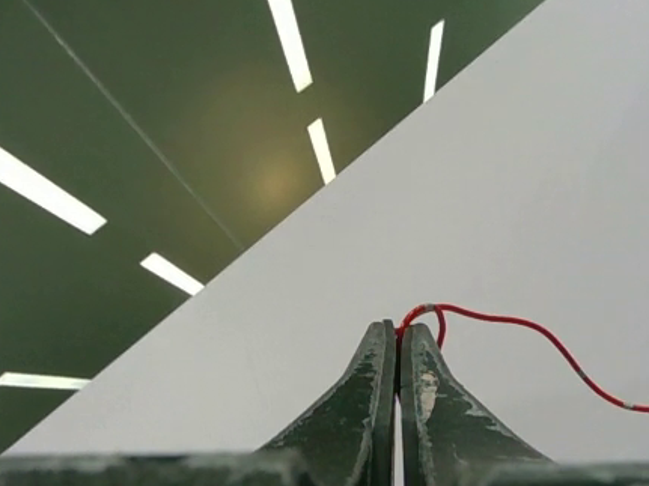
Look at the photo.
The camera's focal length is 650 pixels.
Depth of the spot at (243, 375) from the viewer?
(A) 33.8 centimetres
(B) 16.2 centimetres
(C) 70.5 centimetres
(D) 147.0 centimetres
C
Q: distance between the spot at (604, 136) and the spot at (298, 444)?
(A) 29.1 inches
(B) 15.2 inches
A
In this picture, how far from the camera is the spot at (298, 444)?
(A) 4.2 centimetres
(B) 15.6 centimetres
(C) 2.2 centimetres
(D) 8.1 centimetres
D
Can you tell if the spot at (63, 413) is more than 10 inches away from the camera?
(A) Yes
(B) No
A
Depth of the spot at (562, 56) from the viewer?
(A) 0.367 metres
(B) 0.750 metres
B
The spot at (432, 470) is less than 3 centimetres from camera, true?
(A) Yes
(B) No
B
